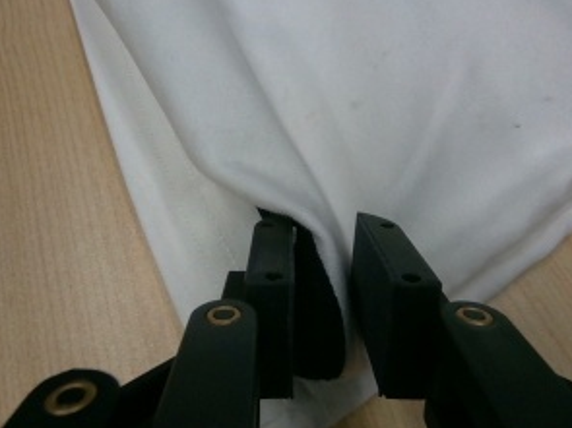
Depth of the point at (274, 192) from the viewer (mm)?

approximately 100 millimeters

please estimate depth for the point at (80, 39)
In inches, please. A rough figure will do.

approximately 6 inches

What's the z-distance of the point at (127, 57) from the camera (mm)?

approximately 144 millimeters

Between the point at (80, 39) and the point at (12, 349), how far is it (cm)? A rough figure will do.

approximately 11 centimeters

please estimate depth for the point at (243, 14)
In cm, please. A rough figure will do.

approximately 13 centimeters

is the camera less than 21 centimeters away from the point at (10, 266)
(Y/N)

Y

